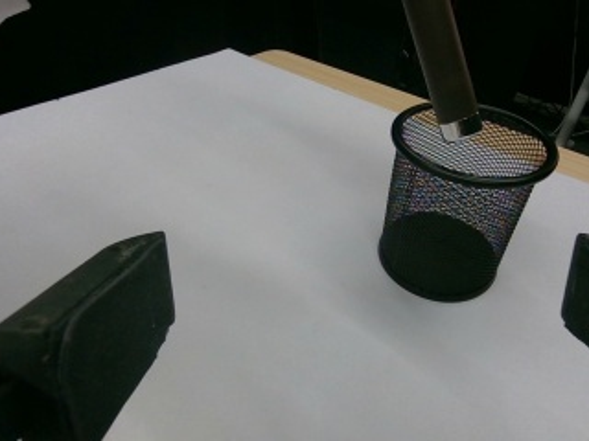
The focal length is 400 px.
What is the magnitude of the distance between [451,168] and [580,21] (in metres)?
1.605

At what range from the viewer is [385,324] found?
0.776ft

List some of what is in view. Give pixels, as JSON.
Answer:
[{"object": "mesh cup", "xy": [455, 221]}]

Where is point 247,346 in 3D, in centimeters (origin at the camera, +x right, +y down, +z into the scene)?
(-2.6, 7.1, 22.9)

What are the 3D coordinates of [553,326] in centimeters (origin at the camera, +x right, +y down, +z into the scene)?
(15.8, 6.5, 23.0)

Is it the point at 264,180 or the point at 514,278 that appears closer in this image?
the point at 514,278

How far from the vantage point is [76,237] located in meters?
0.299

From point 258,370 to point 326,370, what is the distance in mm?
37

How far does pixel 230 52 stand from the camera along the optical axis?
58.0cm

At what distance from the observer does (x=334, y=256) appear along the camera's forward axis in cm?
28.0

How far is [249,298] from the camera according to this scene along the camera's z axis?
25.4 centimetres

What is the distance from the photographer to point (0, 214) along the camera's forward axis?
321 millimetres

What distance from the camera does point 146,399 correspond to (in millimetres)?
208

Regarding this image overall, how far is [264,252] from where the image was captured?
0.932 feet

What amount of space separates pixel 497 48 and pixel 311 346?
152.3cm

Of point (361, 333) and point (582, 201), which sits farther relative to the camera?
point (582, 201)

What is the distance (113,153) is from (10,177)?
81mm
